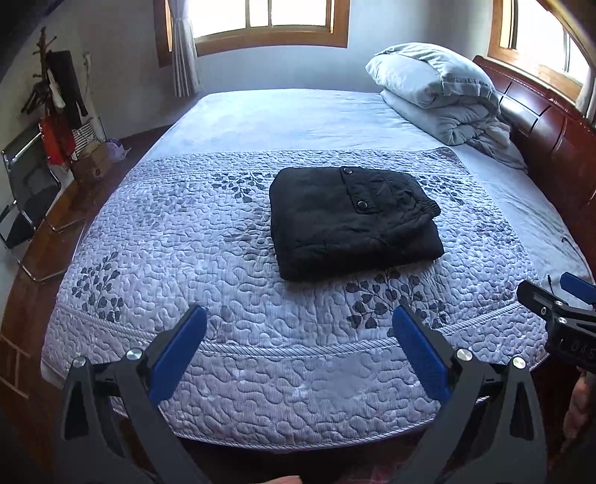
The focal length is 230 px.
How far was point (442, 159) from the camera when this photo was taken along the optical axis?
704mm

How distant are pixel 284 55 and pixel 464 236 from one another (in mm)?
1921

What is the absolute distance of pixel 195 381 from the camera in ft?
0.876

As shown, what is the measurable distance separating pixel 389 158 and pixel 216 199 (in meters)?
0.571

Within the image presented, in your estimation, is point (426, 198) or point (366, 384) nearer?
point (366, 384)

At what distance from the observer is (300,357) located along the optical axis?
0.306m

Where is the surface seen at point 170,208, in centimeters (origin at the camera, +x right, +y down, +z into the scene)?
(-33.3, -9.5, 51.4)

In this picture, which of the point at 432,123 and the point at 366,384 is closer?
the point at 366,384

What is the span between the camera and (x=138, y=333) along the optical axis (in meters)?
0.298

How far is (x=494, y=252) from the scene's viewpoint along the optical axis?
41.9 centimetres

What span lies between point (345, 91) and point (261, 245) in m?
1.379

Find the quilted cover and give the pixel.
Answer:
(261, 354)

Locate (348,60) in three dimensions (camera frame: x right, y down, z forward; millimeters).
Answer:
(423, -1602, 1474)

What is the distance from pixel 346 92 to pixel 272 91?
1.608 feet

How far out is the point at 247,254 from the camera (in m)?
0.420

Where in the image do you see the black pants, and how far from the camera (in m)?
(354, 223), 0.375 m

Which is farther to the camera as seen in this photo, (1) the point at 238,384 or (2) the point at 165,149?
(2) the point at 165,149

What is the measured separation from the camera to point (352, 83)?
1.631 m

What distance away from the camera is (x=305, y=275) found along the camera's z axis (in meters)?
0.356
